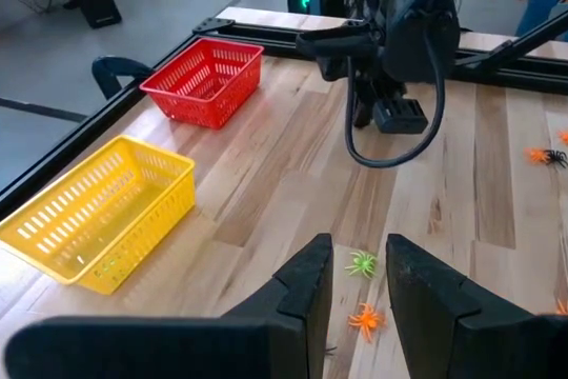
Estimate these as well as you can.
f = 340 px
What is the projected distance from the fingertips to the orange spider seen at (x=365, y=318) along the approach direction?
14.6 cm
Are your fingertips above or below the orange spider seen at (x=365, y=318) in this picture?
above
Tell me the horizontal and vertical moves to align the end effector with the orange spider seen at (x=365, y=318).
right by 1.9 cm, down by 15.0 cm
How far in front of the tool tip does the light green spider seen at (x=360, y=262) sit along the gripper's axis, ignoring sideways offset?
19.4 cm
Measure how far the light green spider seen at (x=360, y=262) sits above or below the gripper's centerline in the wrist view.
down by 12.3 cm
